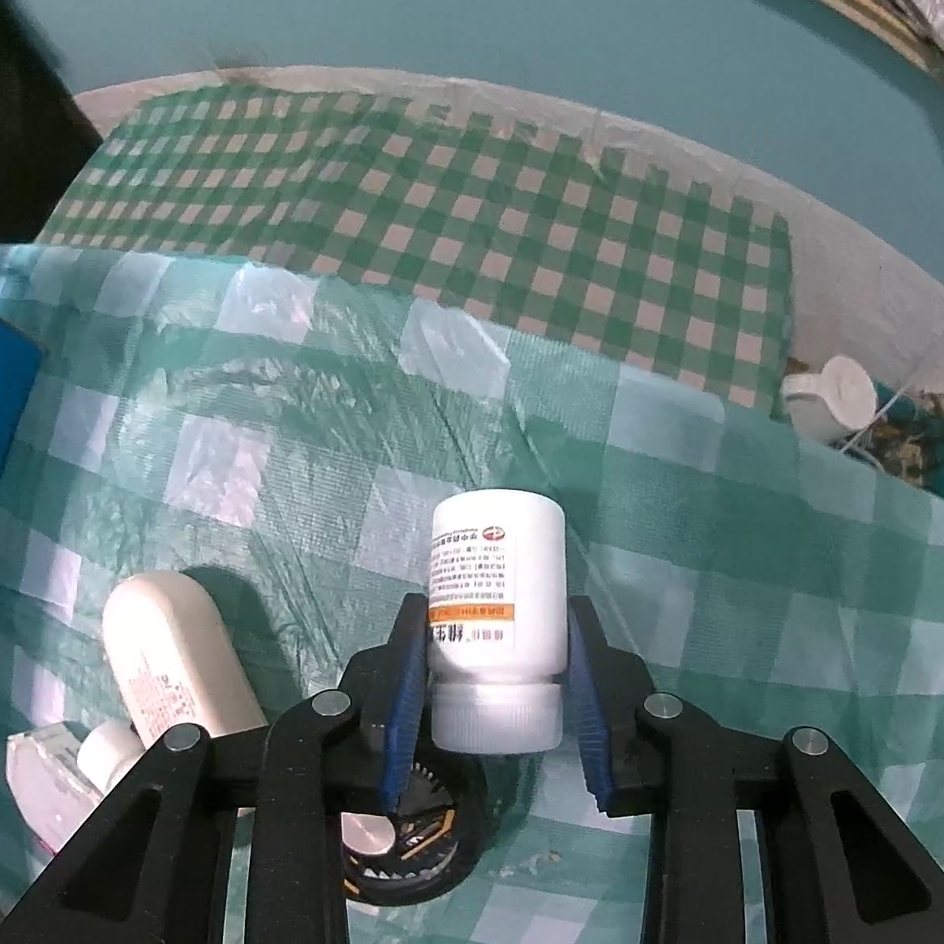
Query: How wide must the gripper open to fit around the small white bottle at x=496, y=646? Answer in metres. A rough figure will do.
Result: around 0.03 metres
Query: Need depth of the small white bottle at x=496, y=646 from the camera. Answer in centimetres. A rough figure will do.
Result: around 9 centimetres
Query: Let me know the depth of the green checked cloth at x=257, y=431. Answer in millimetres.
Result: around 139 millimetres
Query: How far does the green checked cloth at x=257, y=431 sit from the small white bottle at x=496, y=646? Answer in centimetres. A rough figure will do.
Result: around 10 centimetres
